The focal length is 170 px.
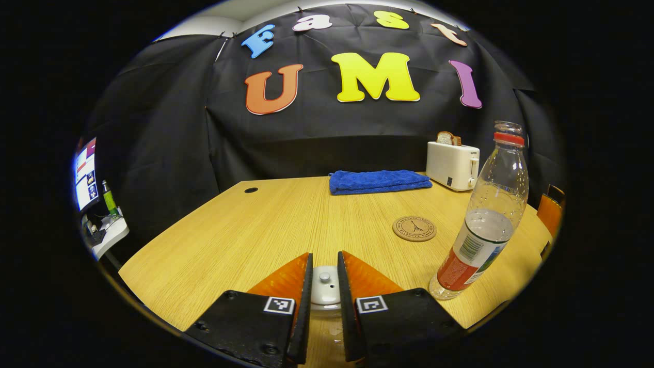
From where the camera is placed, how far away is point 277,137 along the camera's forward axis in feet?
2.216

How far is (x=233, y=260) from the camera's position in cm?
21.7

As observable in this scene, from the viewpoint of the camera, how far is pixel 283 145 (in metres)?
0.685

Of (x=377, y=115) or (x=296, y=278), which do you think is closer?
(x=296, y=278)

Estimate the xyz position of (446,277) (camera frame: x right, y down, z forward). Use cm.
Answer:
(12.2, 10.7, 10.7)

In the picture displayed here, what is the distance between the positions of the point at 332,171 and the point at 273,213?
0.372 metres

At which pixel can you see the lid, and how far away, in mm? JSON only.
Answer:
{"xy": [324, 286], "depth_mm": 99}

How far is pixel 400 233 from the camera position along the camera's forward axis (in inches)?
10.58

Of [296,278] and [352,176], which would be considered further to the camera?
[352,176]

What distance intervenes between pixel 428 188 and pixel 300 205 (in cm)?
41.2

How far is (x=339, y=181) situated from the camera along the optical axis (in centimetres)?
52.5

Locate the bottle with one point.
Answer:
(483, 221)

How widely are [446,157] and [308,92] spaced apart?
0.606 m

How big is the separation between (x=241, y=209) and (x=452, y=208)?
1.884 feet

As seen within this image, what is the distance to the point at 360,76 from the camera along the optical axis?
0.540 metres

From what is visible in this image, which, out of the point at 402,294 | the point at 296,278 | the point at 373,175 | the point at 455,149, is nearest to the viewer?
the point at 402,294

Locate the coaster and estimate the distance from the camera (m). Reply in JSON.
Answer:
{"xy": [415, 229], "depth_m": 0.273}

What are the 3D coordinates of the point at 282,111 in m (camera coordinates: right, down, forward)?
(-0.196, -0.367, 0.648)

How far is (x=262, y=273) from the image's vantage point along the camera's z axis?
19.6 centimetres

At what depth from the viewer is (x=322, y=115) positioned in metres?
0.625
